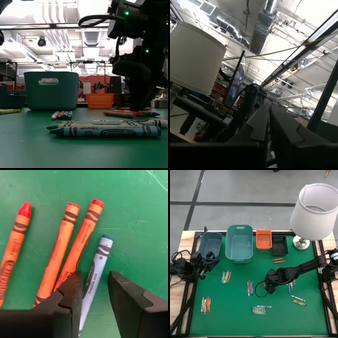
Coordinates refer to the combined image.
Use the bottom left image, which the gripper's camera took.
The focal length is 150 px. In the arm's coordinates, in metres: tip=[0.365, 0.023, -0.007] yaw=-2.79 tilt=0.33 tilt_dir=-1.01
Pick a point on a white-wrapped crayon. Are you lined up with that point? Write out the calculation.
White-wrapped crayon: pixel (94, 275)
Spot straight below the gripper: (99, 278)
Gap right in the image ~ -0.003 m
Gap up in the image ~ 0.003 m
Image right, in the arm's axes = (cos(yaw), sin(yaw)) = (cos(-2.79), sin(-2.79)) = (-0.939, -0.344)
Image up, in the arm's axes = (-sin(yaw), cos(yaw)) = (0.344, -0.939)
Move = gap right * image right + gap up * image up = -0.003 * (-0.939, -0.344) + 0.003 * (0.344, -0.939) = (0.004, -0.002) m
Target = tip + move = (0.365, 0.023) + (0.004, -0.002) = (0.369, 0.021) m
Length of the move = sqrt(0.004**2 + (-0.002)**2) = 0.004 m
Lined up (within 0.02 m)? 0.004 < 0.02, so yes
